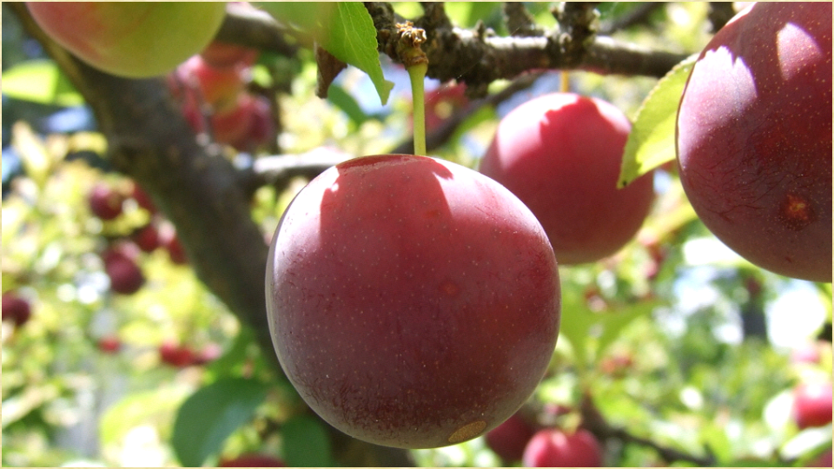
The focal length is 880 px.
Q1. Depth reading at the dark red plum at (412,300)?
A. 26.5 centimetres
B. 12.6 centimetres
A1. B. 12.6 centimetres

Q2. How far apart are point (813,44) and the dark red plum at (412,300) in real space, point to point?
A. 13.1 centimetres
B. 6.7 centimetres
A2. B. 6.7 centimetres

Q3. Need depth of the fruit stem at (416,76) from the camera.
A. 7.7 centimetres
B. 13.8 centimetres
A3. B. 13.8 centimetres

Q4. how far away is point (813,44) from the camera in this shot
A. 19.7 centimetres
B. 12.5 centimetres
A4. B. 12.5 centimetres

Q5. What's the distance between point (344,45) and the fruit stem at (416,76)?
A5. 1.2 centimetres

